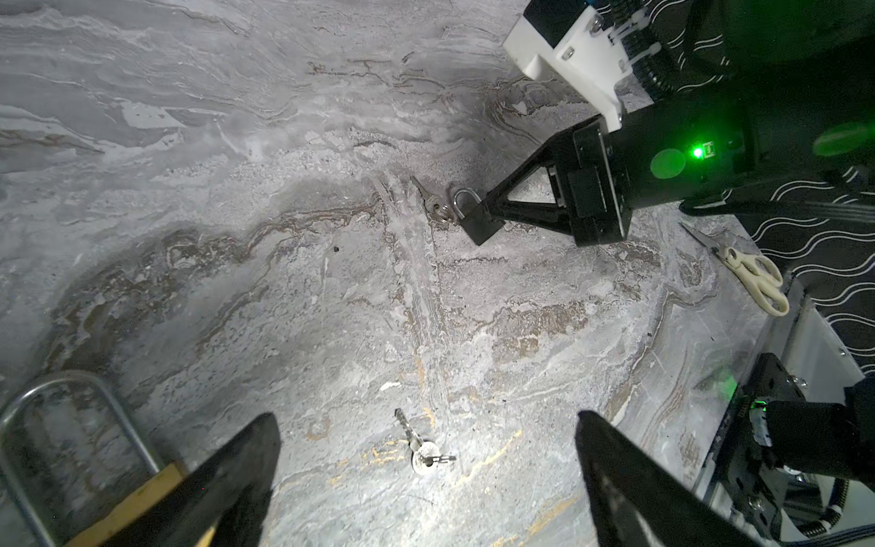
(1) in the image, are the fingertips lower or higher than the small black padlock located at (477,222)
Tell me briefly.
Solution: In the image, the fingertips appear lower than the small black padlock located at (477,222).
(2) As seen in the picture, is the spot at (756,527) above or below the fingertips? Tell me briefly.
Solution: In the picture, the spot at (756,527) is below the fingertips.
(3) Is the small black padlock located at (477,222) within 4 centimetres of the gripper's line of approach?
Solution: No.
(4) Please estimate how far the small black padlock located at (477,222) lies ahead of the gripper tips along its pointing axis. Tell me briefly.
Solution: Approximately 21.3 centimetres.
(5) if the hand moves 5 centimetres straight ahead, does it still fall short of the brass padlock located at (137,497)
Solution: No.
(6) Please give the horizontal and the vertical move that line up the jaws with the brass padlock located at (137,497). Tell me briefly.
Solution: I'd say 14.0 centimetres to the left and 7.6 centimetres down.
